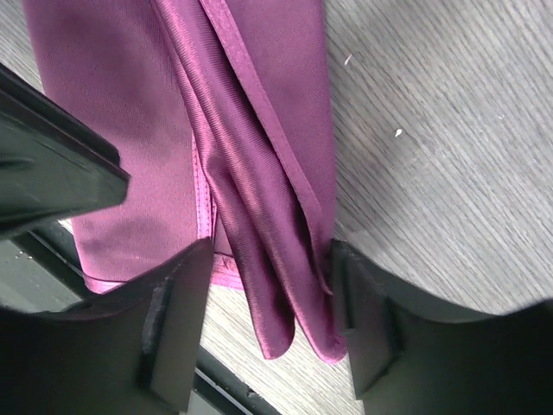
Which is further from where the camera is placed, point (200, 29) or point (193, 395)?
point (193, 395)

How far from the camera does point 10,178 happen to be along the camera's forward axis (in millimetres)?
97

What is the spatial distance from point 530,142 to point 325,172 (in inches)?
3.06

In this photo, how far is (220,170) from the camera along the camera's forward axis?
126mm

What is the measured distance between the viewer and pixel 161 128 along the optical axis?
5.78 inches

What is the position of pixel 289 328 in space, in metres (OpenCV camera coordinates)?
(0.005, 0.053, 0.148)

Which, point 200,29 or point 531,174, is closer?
point 200,29

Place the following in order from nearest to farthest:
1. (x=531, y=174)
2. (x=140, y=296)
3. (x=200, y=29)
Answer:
(x=140, y=296) < (x=200, y=29) < (x=531, y=174)

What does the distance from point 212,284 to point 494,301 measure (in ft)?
0.48

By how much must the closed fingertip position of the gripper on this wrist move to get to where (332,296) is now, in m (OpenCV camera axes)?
(0.026, 0.020, -0.006)

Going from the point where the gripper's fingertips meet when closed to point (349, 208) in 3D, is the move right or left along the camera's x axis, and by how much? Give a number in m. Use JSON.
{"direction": "right", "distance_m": 0.035}

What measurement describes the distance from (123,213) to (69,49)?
74 millimetres

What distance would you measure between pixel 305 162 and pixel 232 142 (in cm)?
3.0

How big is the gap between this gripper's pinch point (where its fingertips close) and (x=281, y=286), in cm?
1.9

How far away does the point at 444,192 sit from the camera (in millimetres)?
142

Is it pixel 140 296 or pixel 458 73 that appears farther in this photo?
pixel 458 73

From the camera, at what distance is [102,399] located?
62mm

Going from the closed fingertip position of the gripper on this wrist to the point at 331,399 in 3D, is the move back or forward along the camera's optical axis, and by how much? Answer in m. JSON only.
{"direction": "forward", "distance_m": 0.069}

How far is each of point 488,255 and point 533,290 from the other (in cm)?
2.8

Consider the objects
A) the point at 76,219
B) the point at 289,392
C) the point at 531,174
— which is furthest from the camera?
the point at 289,392

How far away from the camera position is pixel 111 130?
14.8cm

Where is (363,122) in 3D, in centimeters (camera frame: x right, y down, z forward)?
(3.4, -3.4, 13.5)

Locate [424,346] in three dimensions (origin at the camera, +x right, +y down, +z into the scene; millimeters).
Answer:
(25, 23, 57)

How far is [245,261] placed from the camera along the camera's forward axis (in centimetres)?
13.3

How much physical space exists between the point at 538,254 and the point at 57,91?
0.716 ft

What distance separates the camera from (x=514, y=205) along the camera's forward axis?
0.14 metres

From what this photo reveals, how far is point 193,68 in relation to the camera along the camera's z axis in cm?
10.9
